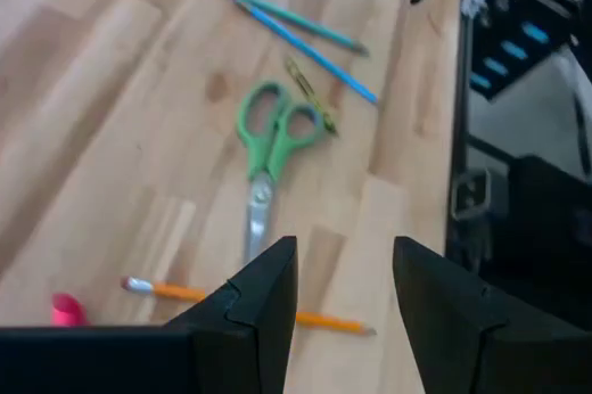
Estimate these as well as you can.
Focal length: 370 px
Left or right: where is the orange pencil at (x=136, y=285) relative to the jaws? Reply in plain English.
To line up with the orange pencil at (x=136, y=285), the gripper must shift left.
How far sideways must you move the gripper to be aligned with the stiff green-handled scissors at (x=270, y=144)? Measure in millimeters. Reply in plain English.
The lateral offset of the stiff green-handled scissors at (x=270, y=144) from the gripper fingertips is 51 millimeters to the left.
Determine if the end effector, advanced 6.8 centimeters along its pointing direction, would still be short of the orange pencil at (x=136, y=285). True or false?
true
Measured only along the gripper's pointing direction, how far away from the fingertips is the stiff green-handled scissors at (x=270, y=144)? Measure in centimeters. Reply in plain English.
The along-axis distance from the fingertips to the stiff green-handled scissors at (x=270, y=144) works out to 22 centimeters.
